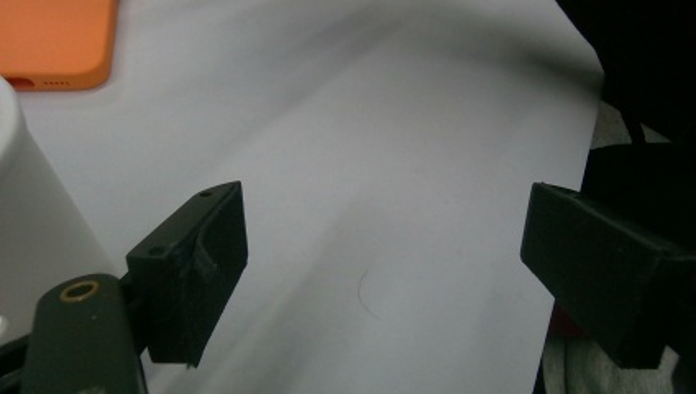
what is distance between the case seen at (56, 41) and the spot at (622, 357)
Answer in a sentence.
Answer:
The real-world distance between the case seen at (56, 41) and the spot at (622, 357) is approximately 26.5 centimetres.
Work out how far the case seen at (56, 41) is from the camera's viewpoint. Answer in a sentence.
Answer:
Relative to the camera, the case seen at (56, 41) sits at a depth of 18.7 centimetres.
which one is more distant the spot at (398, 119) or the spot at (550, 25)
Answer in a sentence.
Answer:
Of the spot at (398, 119) and the spot at (550, 25), the one sitting further away is the spot at (550, 25).
